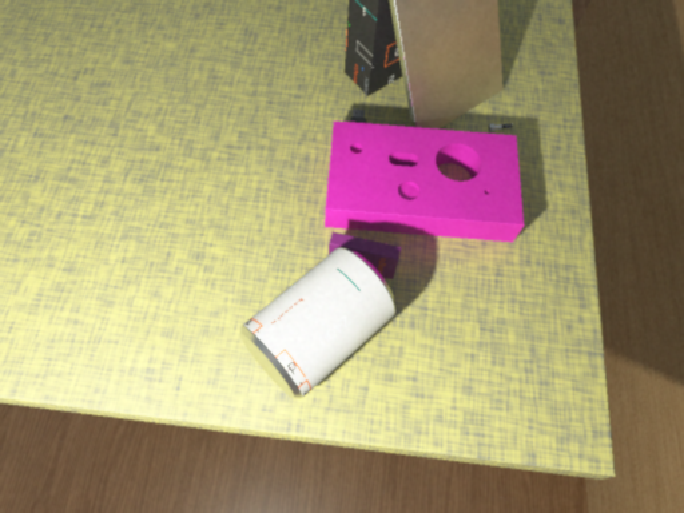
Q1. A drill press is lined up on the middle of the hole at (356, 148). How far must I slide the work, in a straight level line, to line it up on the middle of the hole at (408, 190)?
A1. 6.7 centimeters

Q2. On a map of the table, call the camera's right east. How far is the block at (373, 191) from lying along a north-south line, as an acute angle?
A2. 89 degrees

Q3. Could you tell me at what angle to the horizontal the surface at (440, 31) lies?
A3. 63 degrees

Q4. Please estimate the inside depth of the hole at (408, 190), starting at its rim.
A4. 0.5 centimeters

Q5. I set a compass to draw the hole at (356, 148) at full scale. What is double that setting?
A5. 1.2 centimeters

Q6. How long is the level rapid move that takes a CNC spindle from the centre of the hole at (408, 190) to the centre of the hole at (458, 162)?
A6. 6.0 centimeters

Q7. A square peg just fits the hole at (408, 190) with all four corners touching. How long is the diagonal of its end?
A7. 2.1 centimeters

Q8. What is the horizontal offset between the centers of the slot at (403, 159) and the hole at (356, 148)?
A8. 4.6 centimeters

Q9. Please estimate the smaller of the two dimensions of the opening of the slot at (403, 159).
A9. 1.5 centimeters

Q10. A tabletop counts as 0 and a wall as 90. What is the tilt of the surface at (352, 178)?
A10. 0 degrees

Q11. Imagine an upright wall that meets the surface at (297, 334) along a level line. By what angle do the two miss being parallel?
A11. 80 degrees

